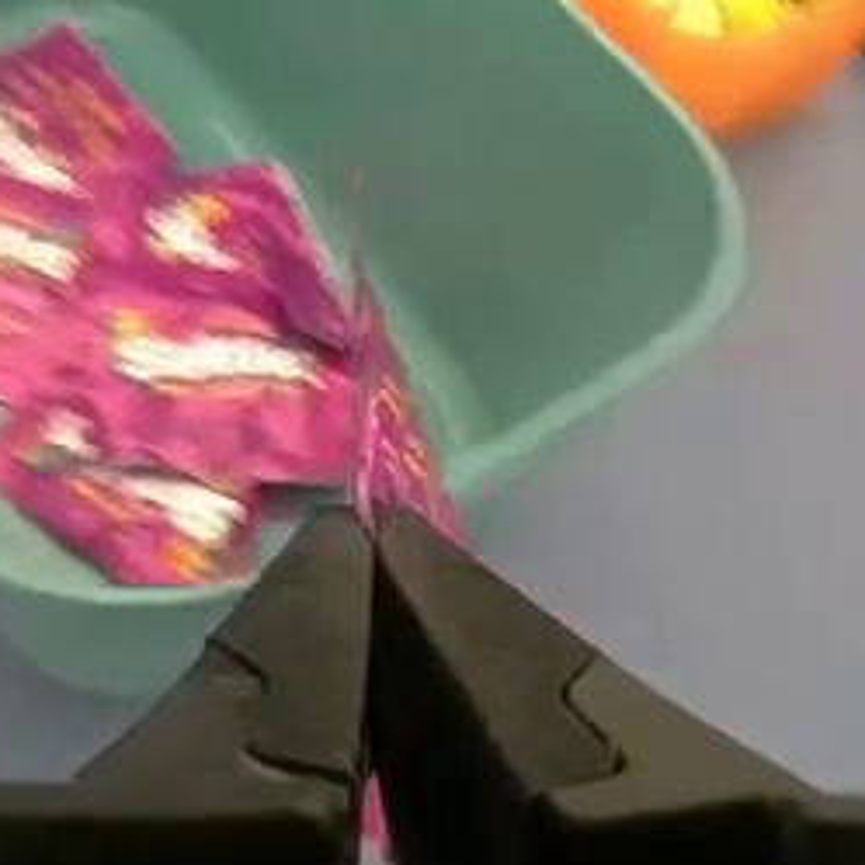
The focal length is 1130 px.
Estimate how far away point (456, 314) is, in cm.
33.5
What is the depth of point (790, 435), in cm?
35.1
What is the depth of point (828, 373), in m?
0.366
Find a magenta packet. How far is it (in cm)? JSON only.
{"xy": [33, 102], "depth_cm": 37.8}
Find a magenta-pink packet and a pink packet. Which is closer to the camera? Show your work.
Magenta-pink packet: pixel (210, 241), depth ≈ 34.9 cm
Pink packet: pixel (217, 394), depth ≈ 31.0 cm
Depths: 31.0 < 34.9
Answer: pink packet
